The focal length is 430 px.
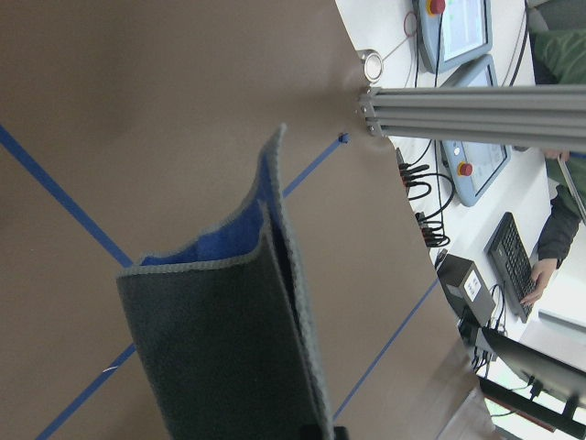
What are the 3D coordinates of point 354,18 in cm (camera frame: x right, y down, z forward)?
(10.2, -33.9, 71.0)

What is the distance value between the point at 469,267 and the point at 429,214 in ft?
0.595

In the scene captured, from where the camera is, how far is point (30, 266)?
388 mm

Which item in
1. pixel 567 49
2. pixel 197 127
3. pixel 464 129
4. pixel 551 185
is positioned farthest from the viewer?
pixel 551 185

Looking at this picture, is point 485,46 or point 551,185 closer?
point 485,46

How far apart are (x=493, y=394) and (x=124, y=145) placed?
3.660 feet

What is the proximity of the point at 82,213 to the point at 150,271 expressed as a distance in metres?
0.216

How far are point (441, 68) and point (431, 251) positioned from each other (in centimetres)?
41.4

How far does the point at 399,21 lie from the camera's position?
2.554 ft

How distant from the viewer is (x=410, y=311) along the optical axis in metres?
0.819

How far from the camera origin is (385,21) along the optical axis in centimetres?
75.5

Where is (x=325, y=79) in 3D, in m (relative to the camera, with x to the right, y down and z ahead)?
(0.042, -0.189, 0.562)

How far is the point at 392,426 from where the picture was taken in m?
0.869

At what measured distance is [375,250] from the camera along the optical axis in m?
0.709

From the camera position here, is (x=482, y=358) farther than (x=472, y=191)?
Yes

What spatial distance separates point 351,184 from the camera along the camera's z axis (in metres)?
0.636

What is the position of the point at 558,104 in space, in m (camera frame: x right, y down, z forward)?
(0.259, -0.116, 0.416)

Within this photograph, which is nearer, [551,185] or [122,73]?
[122,73]

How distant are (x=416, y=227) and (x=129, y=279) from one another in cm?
61.4

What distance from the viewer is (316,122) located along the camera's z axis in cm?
56.7

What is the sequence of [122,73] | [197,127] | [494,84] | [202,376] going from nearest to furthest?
[202,376] → [122,73] → [197,127] → [494,84]

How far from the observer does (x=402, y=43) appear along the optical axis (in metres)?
0.795

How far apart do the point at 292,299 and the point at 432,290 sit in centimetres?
73.8
